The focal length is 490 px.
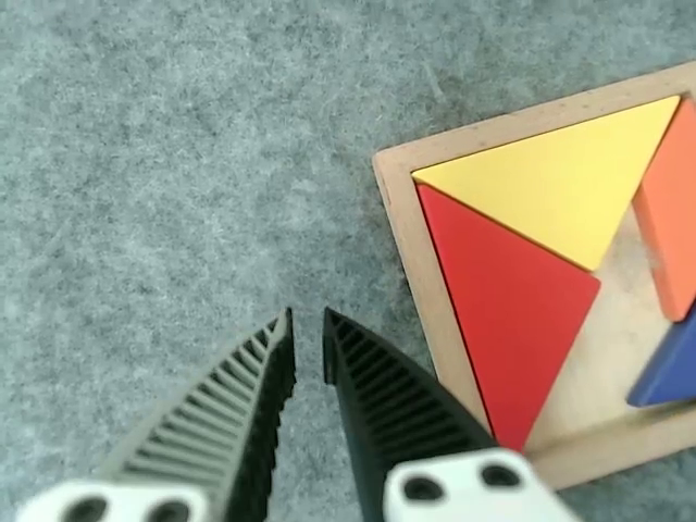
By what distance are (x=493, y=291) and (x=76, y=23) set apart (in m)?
0.174

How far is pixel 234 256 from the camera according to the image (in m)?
0.167

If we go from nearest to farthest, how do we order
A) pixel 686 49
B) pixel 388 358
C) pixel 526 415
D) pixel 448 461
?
pixel 448 461 → pixel 388 358 → pixel 526 415 → pixel 686 49

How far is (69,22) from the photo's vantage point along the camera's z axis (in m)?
0.176

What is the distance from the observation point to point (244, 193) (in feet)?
0.557

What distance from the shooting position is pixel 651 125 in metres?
0.169

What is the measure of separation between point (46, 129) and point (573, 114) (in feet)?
0.600

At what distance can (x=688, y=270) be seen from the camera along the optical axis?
16.3cm

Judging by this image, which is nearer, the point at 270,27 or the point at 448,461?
the point at 448,461

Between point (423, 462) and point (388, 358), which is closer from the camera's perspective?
point (423, 462)

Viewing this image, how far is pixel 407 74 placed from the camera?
0.176m

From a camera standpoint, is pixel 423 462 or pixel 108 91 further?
pixel 108 91

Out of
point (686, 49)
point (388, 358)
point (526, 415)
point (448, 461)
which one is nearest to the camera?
point (448, 461)

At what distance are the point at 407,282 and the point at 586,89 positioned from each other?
9.5 centimetres

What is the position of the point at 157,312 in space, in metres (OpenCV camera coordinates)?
(-0.063, 0.017, 0.165)

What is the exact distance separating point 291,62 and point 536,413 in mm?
145

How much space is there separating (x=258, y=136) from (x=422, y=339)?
0.090 metres

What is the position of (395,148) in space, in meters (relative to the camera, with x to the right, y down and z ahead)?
(0.017, -0.039, 0.168)

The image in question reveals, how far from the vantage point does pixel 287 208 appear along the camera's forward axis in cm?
16.9

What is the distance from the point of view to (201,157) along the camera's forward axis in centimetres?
17.1

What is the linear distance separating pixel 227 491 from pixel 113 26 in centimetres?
17.0

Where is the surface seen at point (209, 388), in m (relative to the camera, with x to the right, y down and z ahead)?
(-0.027, 0.025, 0.096)

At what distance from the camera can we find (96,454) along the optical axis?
0.524 feet
